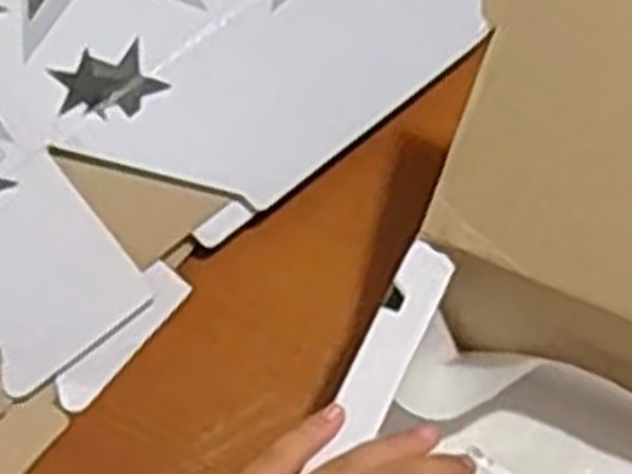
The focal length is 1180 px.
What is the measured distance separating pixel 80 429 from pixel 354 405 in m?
0.17

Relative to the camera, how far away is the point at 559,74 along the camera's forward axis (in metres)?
0.45

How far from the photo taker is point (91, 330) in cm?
55.1

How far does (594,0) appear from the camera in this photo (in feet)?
1.43

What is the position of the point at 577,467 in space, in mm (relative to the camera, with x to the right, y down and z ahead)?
(117, 104, 521)

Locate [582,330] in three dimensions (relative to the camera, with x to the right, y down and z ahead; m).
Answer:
(0.120, 0.042, 0.524)

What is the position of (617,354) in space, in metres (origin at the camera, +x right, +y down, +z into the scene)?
(0.135, 0.052, 0.519)

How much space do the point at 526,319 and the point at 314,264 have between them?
115 millimetres

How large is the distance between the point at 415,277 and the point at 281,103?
14.9 cm

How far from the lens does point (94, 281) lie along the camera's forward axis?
21.68 inches

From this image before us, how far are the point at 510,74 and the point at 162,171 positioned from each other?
185 millimetres

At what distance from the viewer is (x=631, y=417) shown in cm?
48.7

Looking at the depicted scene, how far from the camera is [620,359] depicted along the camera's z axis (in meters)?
0.52

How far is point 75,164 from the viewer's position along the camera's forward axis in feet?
1.79

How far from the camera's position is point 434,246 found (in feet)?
1.53

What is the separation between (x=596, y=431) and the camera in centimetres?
49.5

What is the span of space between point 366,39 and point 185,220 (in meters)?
0.13

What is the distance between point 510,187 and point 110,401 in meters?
0.22
